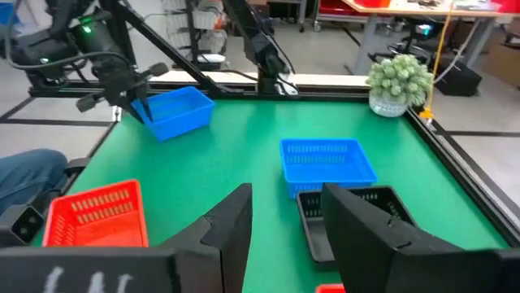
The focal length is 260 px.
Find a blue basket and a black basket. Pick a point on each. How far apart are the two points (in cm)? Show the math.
Blue basket: pixel (320, 161), depth ≈ 51.4 cm
Black basket: pixel (379, 195), depth ≈ 40.0 cm
Difference in the image plane ≈ 8.0 cm
Depth difference = 51.4 - 40.0 = 11.4 cm
Total distance = √(difference in the image plane² + depth difference²) = √(8.0² + 11.4²) = 13.9 cm
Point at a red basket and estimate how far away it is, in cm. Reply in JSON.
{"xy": [96, 216], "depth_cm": 39.4}
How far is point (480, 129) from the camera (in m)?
2.134
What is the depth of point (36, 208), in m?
0.387
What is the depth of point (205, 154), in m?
0.535
